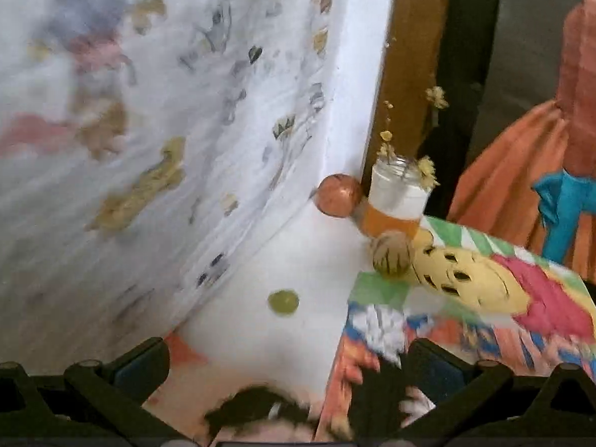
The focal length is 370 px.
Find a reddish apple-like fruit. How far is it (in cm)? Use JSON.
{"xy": [339, 195], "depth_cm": 51.6}
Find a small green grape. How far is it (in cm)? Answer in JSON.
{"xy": [283, 302], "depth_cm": 35.2}
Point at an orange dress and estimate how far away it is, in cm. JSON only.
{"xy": [521, 168], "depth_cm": 64.1}
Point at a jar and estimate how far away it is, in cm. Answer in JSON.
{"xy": [399, 200], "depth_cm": 45.3}
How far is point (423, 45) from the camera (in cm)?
44.5
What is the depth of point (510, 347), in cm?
32.3
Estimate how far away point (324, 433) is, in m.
0.245
